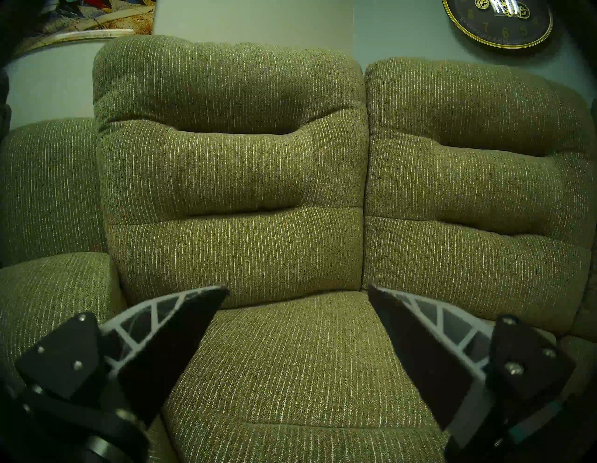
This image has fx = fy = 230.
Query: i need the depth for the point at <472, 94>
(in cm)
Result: 46.7
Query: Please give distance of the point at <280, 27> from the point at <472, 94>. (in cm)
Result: 95.8
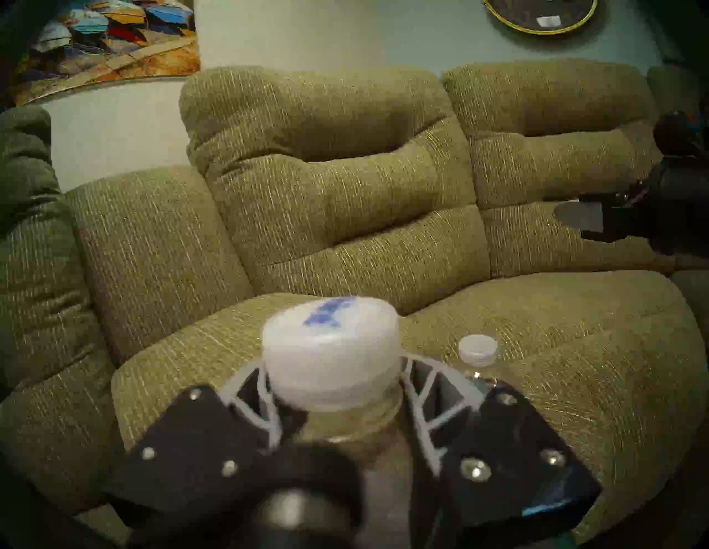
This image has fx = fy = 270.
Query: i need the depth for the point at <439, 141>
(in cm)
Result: 68.8
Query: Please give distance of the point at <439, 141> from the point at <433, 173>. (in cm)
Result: 10.4
